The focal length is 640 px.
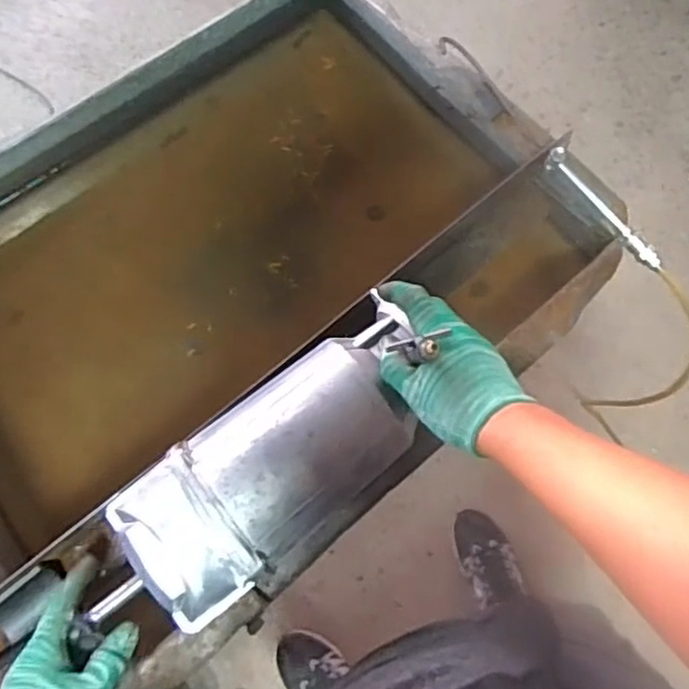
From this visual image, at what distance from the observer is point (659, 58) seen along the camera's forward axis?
1665 millimetres

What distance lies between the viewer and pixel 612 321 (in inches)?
56.32

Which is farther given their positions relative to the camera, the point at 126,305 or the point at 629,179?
the point at 629,179

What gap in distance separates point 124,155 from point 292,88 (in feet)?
0.884

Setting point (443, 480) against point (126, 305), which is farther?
point (443, 480)

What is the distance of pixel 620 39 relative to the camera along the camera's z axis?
178.9 cm

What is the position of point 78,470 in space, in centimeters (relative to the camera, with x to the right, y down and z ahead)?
(-33.2, 15.2, 86.7)

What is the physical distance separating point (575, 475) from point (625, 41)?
6.022 ft

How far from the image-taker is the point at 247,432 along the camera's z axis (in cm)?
54.2

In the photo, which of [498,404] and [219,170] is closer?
[498,404]

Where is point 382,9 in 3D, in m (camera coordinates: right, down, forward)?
(0.050, -0.447, 0.806)

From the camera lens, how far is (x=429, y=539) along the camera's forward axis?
4.667ft

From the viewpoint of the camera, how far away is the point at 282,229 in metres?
0.912

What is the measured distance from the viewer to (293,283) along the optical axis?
2.865ft

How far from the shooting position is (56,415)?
2.846 ft

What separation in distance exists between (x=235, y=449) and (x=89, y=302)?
1.632ft

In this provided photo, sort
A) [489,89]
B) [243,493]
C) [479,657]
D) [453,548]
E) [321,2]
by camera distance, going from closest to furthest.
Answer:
[479,657] < [243,493] < [489,89] < [321,2] < [453,548]

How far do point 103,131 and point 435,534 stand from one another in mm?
1034

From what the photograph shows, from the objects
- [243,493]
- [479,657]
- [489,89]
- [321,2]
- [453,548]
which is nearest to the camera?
[479,657]

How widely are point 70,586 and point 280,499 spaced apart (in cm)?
19.4

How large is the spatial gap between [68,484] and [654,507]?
715 mm

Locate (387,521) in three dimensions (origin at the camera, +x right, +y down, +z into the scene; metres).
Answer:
(0.096, 0.365, 1.413)

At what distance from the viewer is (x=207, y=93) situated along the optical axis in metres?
0.910
